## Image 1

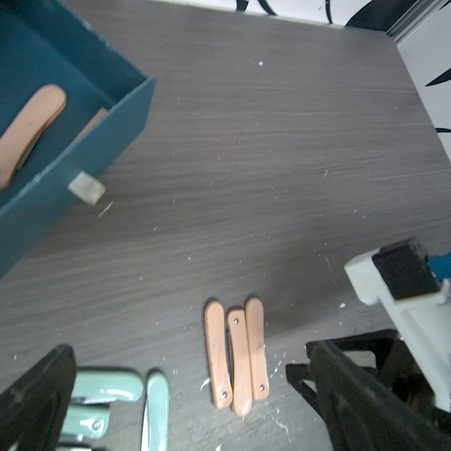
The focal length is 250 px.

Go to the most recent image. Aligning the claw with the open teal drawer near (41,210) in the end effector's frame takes 10.2 centimetres left and 1.3 centimetres up.
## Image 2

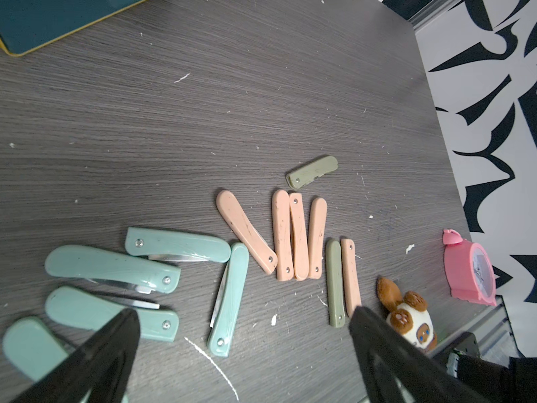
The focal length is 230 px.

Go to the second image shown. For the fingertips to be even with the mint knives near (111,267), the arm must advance 7.3 centimetres.
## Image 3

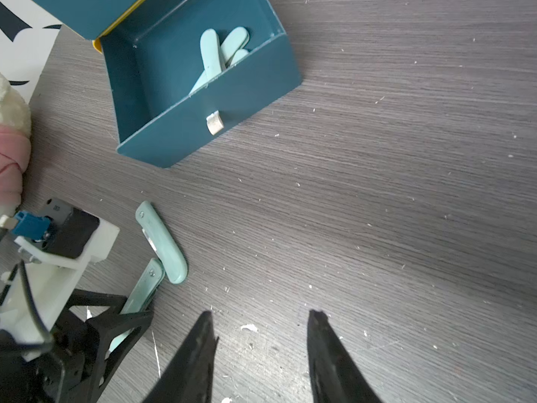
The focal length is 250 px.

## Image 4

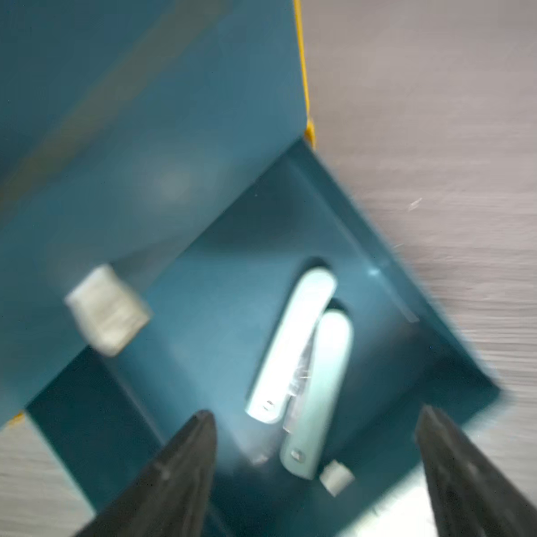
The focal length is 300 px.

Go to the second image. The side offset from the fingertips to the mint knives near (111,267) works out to 10.3 centimetres left.
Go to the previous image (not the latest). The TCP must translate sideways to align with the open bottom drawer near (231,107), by 3.9 centimetres left.
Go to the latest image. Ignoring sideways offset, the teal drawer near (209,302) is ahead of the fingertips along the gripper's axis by 10.7 centimetres.
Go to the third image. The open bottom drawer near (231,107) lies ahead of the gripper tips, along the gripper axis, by 19.0 centimetres.
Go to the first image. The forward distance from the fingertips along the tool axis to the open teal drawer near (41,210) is 9.6 centimetres.
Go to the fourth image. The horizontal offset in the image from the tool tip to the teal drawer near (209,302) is 6.9 centimetres left.
